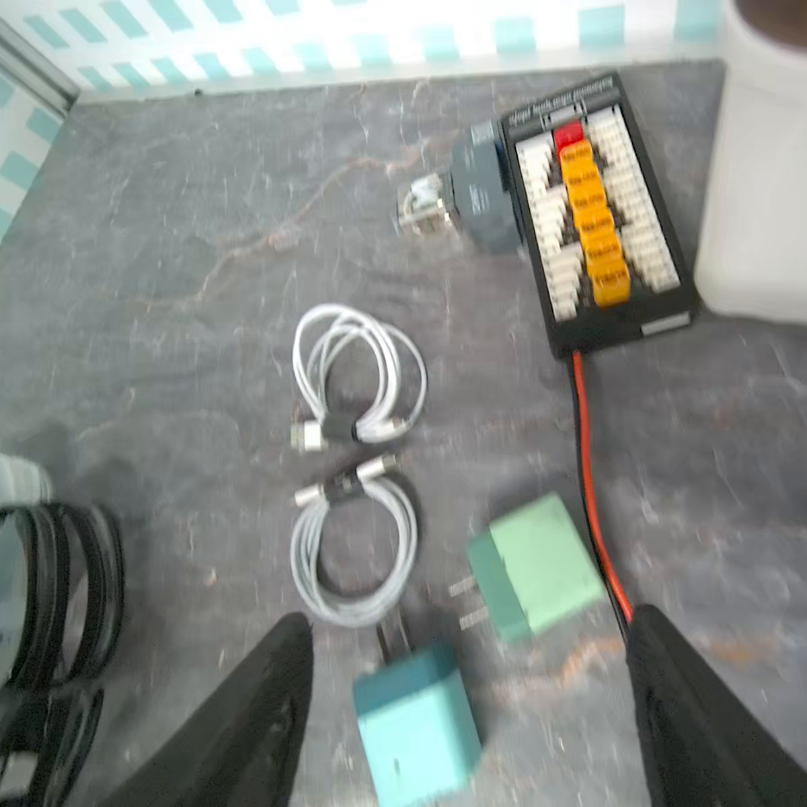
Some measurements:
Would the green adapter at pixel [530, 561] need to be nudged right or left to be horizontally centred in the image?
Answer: left
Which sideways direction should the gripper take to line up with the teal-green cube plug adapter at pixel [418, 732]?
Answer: left
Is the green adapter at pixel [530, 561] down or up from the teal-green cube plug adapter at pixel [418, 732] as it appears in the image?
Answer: up
